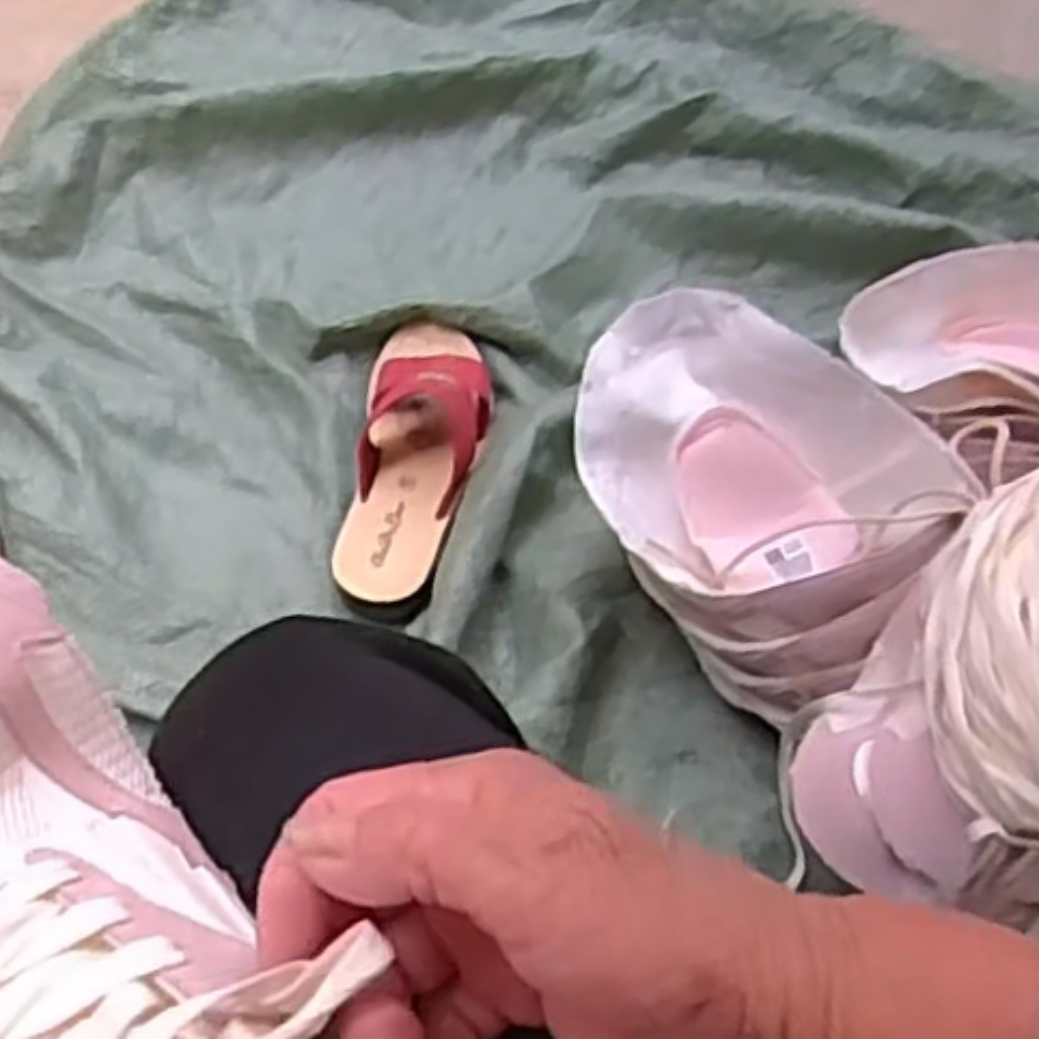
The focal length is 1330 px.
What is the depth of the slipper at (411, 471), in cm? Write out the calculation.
Opposite edges: (444, 325), (379, 620)
True size across the line of sight ≈ 20.5 cm
Apparent size = sqrt((444 - 379)^2 + (620 - 325)^2) = 302 px
Distance = focal length * true size / apparent size = 1330 * 20.5 / 302 = 90.3 cm
